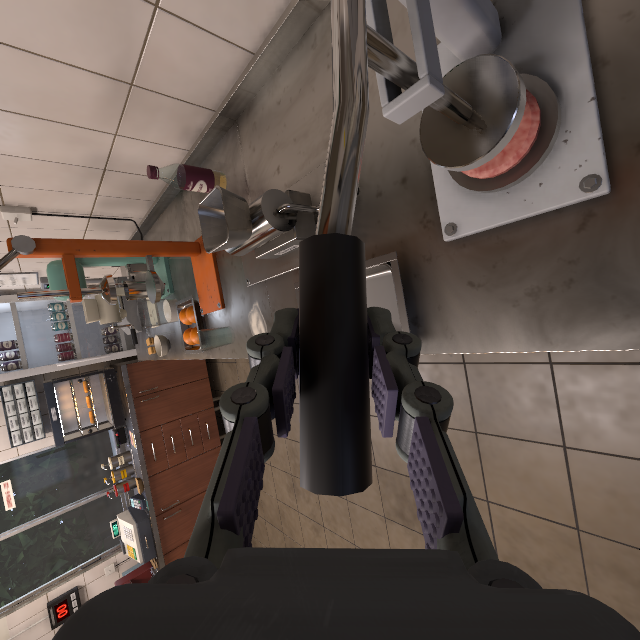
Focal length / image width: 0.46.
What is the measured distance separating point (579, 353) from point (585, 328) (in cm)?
88.9

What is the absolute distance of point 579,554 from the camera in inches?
44.32

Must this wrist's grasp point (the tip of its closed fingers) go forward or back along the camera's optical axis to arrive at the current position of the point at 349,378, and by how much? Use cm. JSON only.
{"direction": "back", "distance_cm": 2.1}

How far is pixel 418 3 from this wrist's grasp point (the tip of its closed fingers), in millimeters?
261

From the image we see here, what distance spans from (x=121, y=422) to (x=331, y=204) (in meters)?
3.317

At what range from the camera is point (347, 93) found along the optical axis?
0.421 ft

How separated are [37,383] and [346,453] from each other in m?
3.658

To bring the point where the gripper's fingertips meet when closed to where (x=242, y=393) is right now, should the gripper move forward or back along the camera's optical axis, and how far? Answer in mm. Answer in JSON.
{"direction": "back", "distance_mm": 44}

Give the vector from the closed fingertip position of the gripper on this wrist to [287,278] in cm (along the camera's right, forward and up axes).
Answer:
(-8.5, 62.1, 11.4)

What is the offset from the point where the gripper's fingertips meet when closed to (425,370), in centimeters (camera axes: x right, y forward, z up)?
(49.5, 133.4, -22.7)

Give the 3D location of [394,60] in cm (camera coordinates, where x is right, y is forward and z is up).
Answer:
(5.3, 22.0, 18.4)

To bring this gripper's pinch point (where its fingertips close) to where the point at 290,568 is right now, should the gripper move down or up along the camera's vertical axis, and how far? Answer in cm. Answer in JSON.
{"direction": "down", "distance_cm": 2.5}

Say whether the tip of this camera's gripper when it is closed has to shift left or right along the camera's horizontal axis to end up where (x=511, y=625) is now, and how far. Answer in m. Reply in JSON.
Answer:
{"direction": "right", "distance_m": 0.017}

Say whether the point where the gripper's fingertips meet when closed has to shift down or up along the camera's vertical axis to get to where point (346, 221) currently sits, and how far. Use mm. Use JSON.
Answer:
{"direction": "up", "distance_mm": 54}

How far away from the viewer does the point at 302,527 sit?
248.4cm

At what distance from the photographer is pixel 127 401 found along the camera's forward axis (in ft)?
8.627

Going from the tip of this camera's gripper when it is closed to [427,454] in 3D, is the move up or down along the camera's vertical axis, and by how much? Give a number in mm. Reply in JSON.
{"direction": "down", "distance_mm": 21}

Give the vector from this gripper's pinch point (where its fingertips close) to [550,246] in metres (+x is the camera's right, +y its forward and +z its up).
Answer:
(0.272, 0.234, 0.101)

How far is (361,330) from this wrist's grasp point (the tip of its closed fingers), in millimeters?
20

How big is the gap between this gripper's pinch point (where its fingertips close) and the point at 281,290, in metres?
0.661
